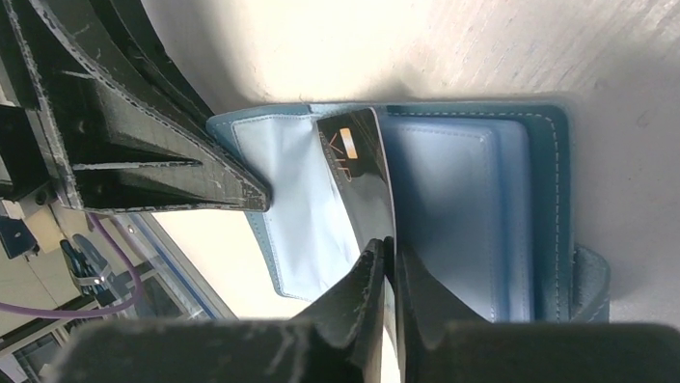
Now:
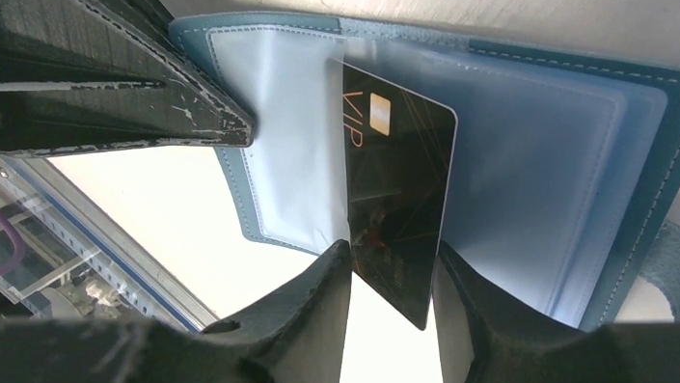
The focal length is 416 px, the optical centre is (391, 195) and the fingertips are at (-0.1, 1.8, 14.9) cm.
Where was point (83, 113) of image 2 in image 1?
[152, 184]
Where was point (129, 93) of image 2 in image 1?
[179, 169]
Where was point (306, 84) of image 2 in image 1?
[298, 157]
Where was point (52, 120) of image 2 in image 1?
[132, 189]
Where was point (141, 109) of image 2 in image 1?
[188, 181]
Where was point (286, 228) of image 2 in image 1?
[300, 282]
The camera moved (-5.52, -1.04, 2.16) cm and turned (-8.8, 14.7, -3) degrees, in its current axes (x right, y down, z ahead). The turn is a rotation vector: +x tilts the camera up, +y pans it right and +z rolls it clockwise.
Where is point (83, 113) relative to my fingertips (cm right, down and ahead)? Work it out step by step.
In image 1: (152, 184)
Lens distortion: small
Corrected for the turn = (152, 184) rotated by (8.8, -14.7, 3) degrees = (-24, 90)
Disparity in x = -24 - 83 = -107 px
Pixels from centre = -24 - 391 = -415 px
Depth = (focal length * move right - pixels from centre * move ahead) / disparity = (416 * (-5.52) - (-415) * 2.16) / (-107) = (-2296.32 - (-896.4)) / (-107) = -1399.92 / (-107) = 13.1 cm
Right of the camera = (x - centre x) * depth / focal length = (83 - 391) * 13.1 / 416 = -9.7 cm
Down from the camera = (y - centre y) * depth / focal length = (113 - 195) * 13.1 / 416 = -2.6 cm
From the fingertips = (right, down, depth) - fingertips = (-9.7, -2.6, 13.1) - (-0.1, 1.8, 14.9) = (-9.6, -4.4, -1.8) cm
Between the fingers? no
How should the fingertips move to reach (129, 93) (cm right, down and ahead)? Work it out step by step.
In image 1: (179, 169)
Lens distortion: small
Corrected for the turn = (179, 169) rotated by (8.8, -14.7, 3) degrees = (15, 75)
Disparity in x = 15 - 129 = -114 px
Pixels from centre = 15 - 391 = -376 px
Depth = (focal length * move right - pixels from centre * move ahead) / disparity = (416 * (-5.52) - (-376) * 2.16) / (-114) = (-2296.32 - (-812.16)) / (-114) = -1484.16 / (-114) = 13.0 cm
Right of the camera = (x - centre x) * depth / focal length = (129 - 391) * 13.0 / 416 = -8.2 cm
Down from the camera = (y - centre y) * depth / focal length = (93 - 195) * 13.0 / 416 = -3.2 cm
From the fingertips = (right, down, depth) - fingertips = (-8.2, -3.2, 13.0) - (-0.1, 1.8, 14.9) = (-8.1, -5.0, -1.9) cm
Between the fingers? no
